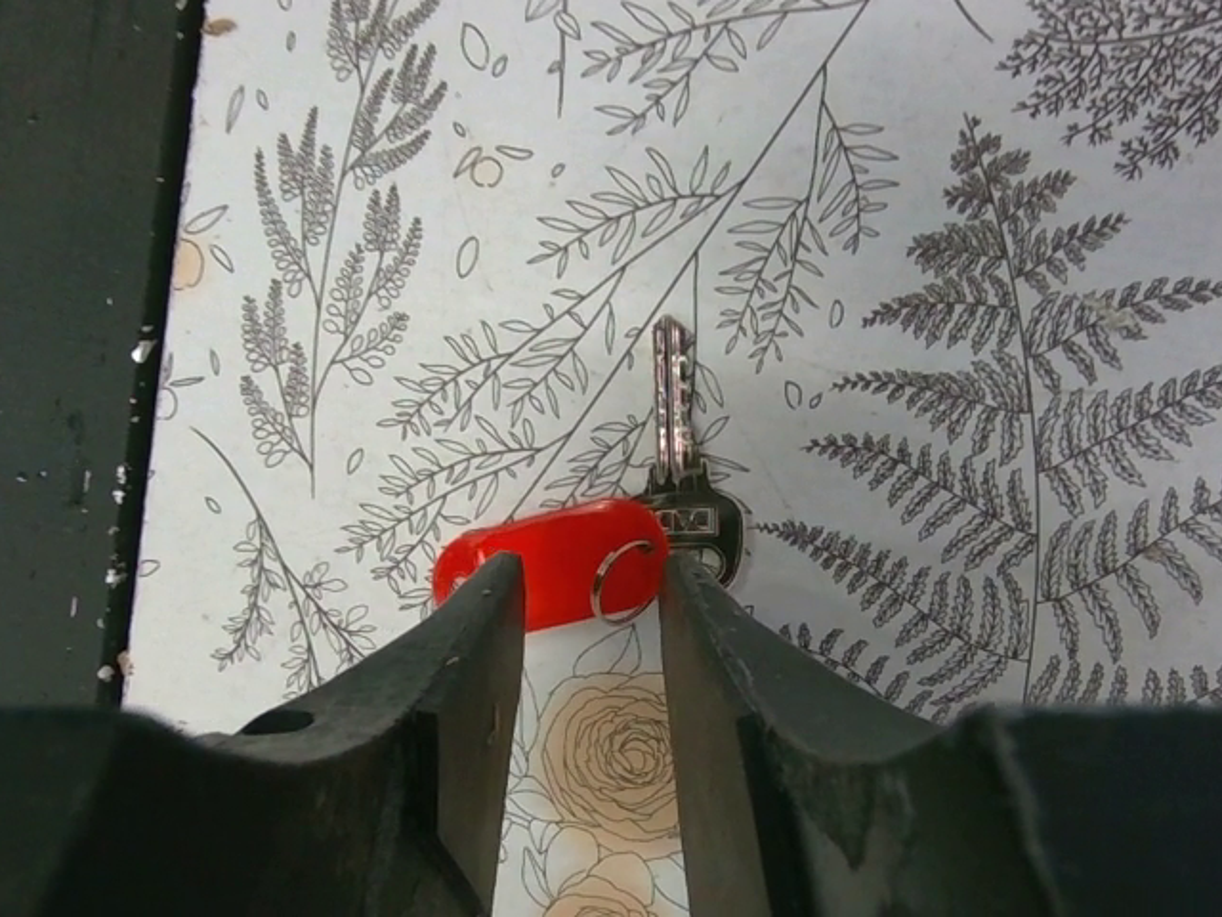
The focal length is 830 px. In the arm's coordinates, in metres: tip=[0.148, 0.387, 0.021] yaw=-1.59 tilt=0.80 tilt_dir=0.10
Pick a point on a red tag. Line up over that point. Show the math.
Red tag: pixel (594, 545)
Where the gripper would land: (595, 561)
Gap right in the picture ≈ 0.000 m
Gap up in the picture ≈ 0.003 m
Picture right, in the arm's axes = (cos(yaw), sin(yaw)) = (cos(-1.59), sin(-1.59)) = (-0.019, -1.000)
Picture up, in the arm's axes = (-sin(yaw), cos(yaw)) = (1.000, -0.019)
Move = gap right * picture right + gap up * picture up = 0.000 * (-0.019, -1.000) + 0.003 * (1.000, -0.019) = (0.003, 0.000) m
New position = tip + move = (0.148, 0.387) + (0.003, 0.000) = (0.151, 0.387) m
Distance to move = sqrt(0.003^2 + 0.000^2) = 0.003 m
Lined up before the move (within 0.02 m)? 0.003 < 0.02, so yes
